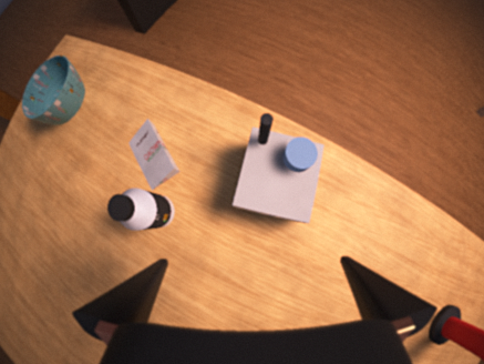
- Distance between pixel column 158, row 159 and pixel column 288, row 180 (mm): 198
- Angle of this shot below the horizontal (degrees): 82
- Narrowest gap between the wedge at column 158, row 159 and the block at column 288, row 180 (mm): 99
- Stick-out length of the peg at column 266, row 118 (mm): 68
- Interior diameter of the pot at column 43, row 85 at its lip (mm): 137
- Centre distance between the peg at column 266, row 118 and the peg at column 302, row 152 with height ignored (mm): 50
